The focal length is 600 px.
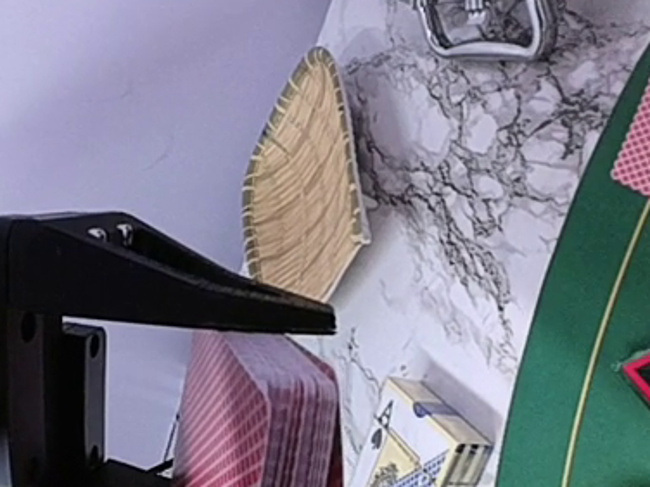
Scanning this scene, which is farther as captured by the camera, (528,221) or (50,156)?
(50,156)

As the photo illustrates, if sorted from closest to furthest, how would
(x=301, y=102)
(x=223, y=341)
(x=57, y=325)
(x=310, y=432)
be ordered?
(x=310, y=432), (x=223, y=341), (x=57, y=325), (x=301, y=102)

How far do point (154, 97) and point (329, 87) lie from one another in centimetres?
20.6

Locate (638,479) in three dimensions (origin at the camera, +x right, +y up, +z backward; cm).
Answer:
(10.5, -7.5, -16.7)

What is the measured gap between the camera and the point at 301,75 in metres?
0.461

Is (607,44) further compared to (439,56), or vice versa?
(439,56)

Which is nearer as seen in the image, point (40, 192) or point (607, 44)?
point (607, 44)

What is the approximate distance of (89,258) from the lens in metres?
0.125

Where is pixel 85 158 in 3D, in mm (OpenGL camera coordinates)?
(-230, 86, -542)

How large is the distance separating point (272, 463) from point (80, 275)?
62 millimetres

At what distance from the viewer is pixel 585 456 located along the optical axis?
191 millimetres

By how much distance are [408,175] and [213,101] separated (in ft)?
0.930

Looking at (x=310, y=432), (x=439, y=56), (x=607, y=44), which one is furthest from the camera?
(x=439, y=56)

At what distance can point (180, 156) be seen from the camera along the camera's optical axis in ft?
1.889

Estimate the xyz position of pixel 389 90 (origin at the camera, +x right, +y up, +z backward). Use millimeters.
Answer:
(44, 103, -392)

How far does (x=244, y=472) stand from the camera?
10.4cm

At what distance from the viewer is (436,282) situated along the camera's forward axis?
0.991 ft

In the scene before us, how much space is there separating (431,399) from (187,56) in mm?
409

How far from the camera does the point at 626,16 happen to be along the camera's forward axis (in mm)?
218

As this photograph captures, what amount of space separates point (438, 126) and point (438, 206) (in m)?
0.049

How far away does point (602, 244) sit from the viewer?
0.683 ft

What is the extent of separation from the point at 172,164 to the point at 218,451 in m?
0.486

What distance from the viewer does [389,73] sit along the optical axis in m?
0.398
